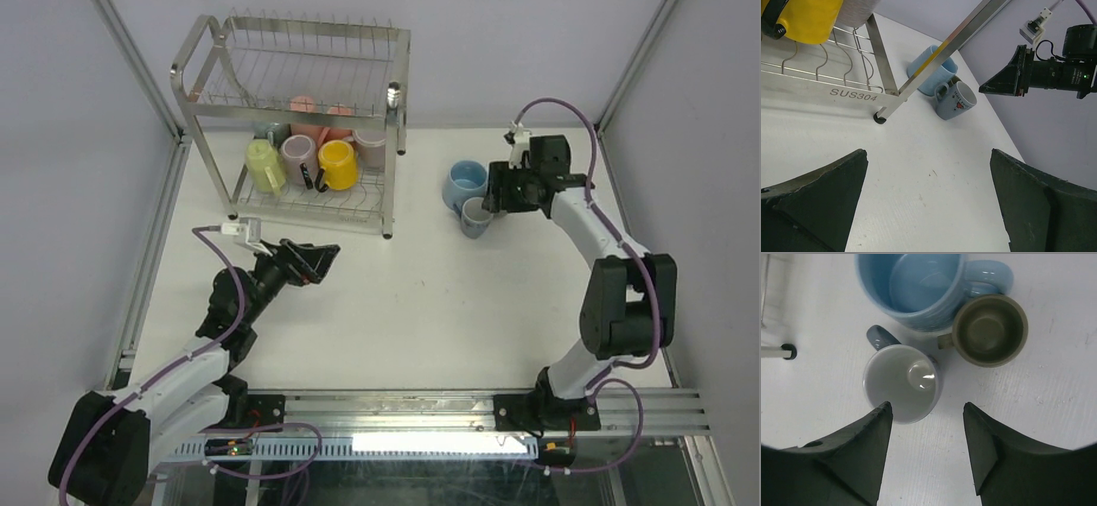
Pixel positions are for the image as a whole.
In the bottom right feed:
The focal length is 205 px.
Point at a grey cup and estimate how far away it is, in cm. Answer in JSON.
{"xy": [901, 382], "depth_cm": 24.8}
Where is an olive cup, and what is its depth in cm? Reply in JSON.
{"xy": [989, 330], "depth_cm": 22.7}
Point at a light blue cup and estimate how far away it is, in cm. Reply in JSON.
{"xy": [913, 285], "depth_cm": 23.9}
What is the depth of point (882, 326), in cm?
26.0
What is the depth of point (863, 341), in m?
0.27
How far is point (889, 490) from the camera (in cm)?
29.4
